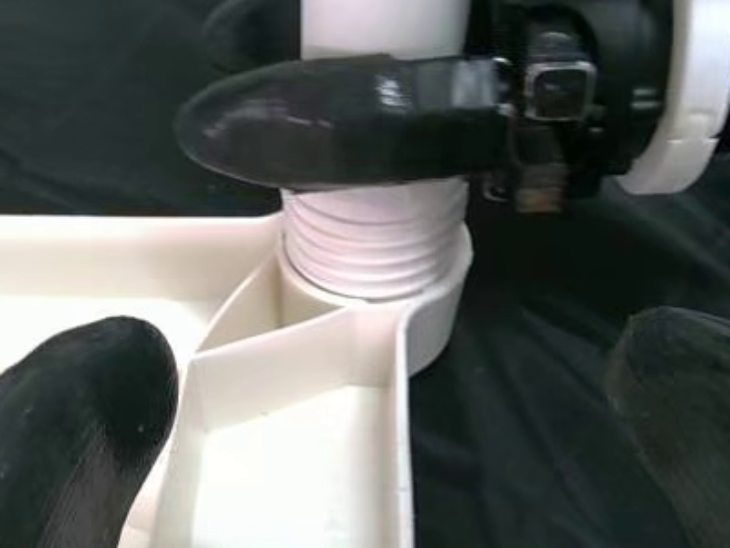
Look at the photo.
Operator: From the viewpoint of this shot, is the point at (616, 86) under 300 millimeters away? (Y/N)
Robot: Y
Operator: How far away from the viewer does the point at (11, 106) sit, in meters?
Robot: 0.335 meters
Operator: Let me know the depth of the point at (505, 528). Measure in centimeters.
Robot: 20.2 centimeters
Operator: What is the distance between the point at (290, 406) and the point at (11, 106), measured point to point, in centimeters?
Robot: 22.8 centimeters
